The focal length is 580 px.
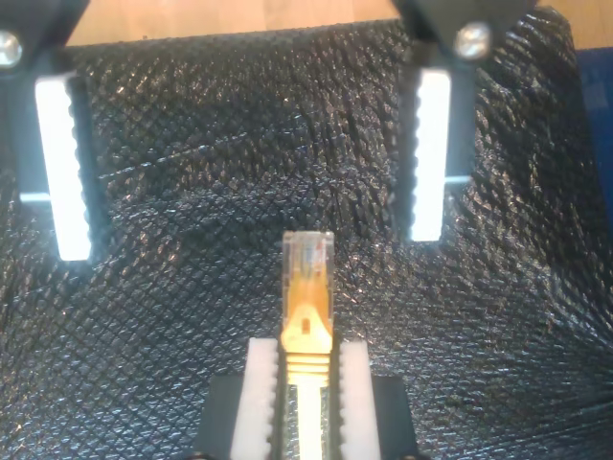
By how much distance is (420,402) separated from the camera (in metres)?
0.42

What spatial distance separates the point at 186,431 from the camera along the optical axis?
415mm

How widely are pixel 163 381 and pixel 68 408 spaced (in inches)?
2.66

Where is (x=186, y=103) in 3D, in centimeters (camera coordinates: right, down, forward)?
(-9.7, -9.5, 44.6)

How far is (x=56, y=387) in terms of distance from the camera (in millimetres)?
414

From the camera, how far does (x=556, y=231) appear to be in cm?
44.8

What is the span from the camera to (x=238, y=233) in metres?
0.43

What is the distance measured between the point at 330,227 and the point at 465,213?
0.10 meters

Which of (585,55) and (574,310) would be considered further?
(585,55)

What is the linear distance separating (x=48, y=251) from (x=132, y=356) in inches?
3.86

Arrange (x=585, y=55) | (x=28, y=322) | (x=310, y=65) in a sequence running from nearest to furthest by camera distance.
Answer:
(x=28, y=322), (x=310, y=65), (x=585, y=55)

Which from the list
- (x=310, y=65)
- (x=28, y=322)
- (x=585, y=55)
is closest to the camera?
(x=28, y=322)

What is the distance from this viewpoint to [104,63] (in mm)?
445

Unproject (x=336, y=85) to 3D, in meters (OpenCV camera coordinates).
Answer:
(0.018, -0.111, 0.454)

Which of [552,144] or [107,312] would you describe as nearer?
[107,312]

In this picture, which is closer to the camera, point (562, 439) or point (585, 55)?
point (562, 439)

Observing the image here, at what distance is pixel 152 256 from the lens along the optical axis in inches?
16.90

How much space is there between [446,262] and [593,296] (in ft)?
0.37

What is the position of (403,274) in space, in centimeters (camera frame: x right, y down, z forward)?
(6.8, 3.5, 43.8)

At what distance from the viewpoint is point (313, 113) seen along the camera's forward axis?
17.70 inches

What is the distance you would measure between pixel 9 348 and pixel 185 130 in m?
0.20

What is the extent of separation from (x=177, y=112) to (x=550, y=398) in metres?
0.35

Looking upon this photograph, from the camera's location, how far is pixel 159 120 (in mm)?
442
